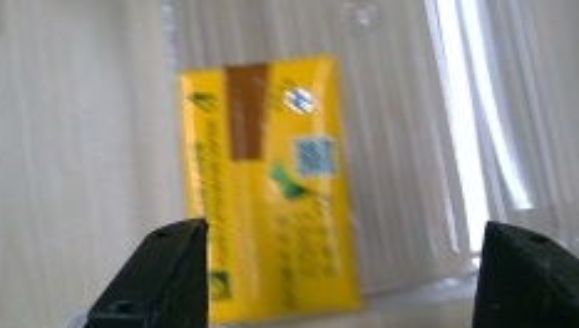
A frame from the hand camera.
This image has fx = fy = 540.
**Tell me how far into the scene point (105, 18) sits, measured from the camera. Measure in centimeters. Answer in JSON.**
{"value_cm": 25.8}

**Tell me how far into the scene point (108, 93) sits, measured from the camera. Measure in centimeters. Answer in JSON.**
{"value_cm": 25.0}

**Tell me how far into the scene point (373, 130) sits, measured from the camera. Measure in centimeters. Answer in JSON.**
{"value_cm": 24.5}

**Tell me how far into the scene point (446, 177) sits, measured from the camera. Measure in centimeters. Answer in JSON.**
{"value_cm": 24.0}

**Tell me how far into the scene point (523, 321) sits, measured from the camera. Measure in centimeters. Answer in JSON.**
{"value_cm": 8.3}

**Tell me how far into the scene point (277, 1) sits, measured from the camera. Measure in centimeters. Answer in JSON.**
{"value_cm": 25.9}

